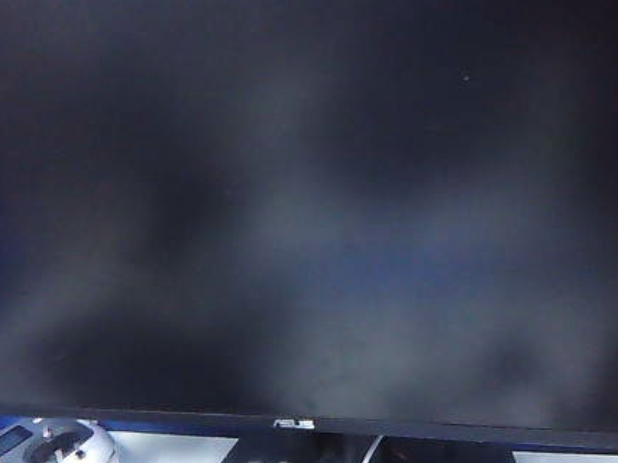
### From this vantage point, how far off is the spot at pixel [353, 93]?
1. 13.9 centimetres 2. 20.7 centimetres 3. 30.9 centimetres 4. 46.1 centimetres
3

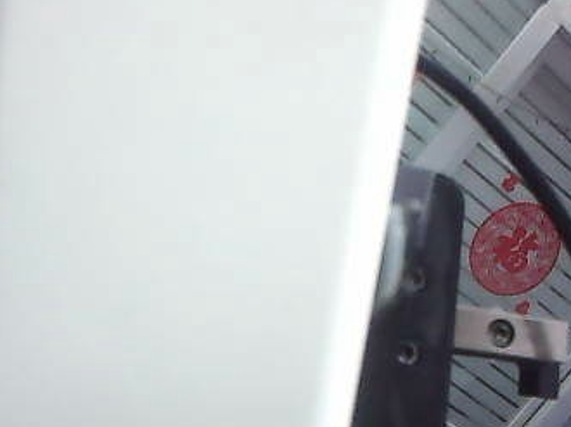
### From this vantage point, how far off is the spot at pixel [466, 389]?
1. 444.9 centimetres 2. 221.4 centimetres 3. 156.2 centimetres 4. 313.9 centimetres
2

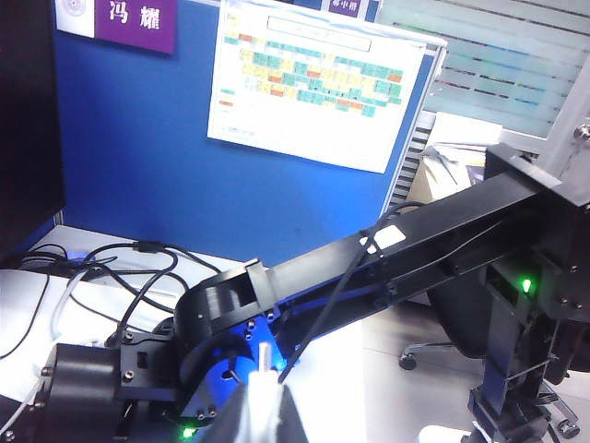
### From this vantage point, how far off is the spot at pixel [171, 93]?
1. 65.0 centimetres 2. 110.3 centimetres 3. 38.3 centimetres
1

